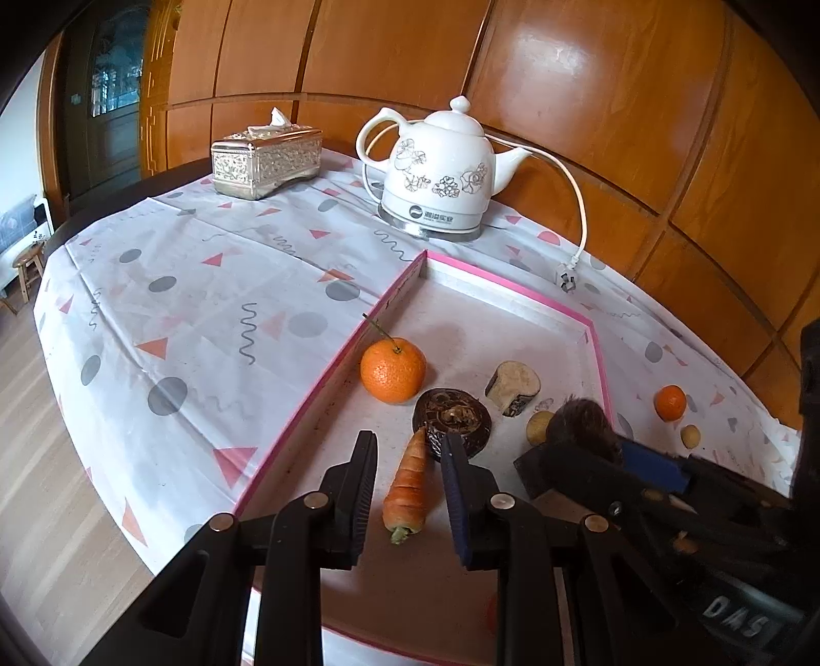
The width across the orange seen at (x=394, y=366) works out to 4cm.
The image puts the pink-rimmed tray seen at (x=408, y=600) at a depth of 12cm.
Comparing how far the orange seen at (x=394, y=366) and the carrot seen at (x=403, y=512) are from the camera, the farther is the orange.
